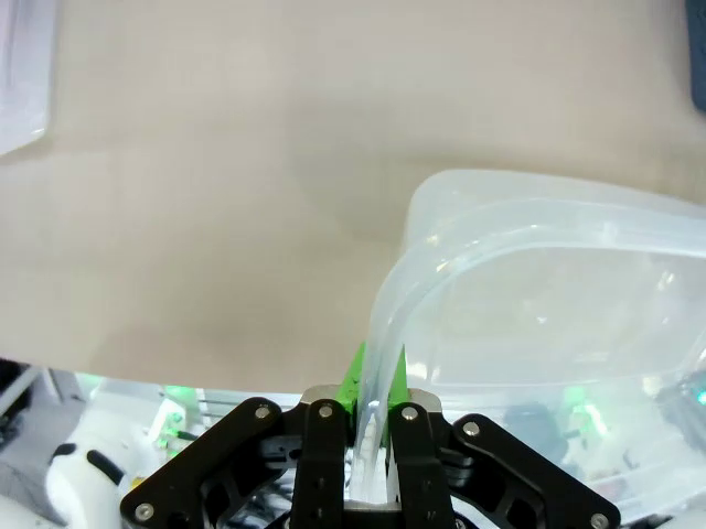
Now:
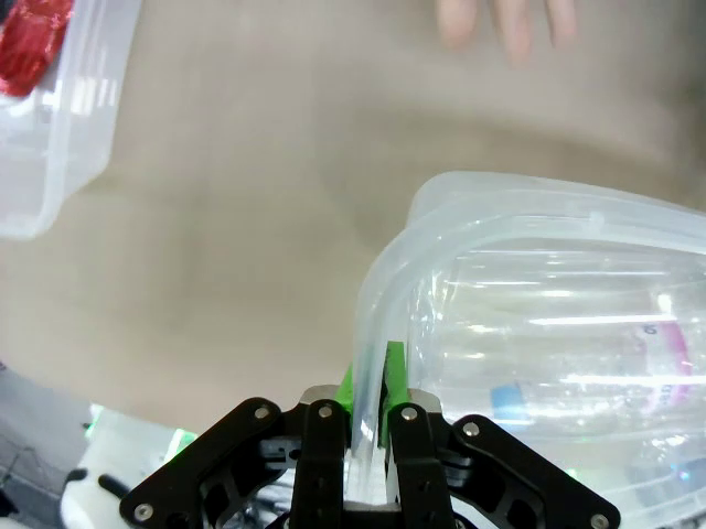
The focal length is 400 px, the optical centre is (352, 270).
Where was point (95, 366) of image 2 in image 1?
[63, 327]
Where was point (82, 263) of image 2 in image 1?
[38, 225]
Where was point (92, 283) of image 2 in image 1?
[48, 241]
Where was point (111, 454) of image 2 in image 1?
[100, 430]
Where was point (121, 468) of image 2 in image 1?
[108, 441]
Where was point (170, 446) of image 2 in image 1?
[159, 420]
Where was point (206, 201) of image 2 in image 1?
[121, 133]
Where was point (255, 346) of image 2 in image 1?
[186, 264]
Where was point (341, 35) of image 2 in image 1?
out of view
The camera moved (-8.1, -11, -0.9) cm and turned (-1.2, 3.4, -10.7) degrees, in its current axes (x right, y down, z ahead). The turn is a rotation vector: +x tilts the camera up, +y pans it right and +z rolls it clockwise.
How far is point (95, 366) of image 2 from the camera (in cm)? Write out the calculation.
Same point in image 1: (63, 327)
Lens distortion: too large to triangulate
Estimated depth ≈ 36.2 cm
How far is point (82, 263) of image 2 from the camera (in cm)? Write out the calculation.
Same point in image 1: (38, 225)
Lens distortion: too large to triangulate
Estimated depth ≈ 31.5 cm
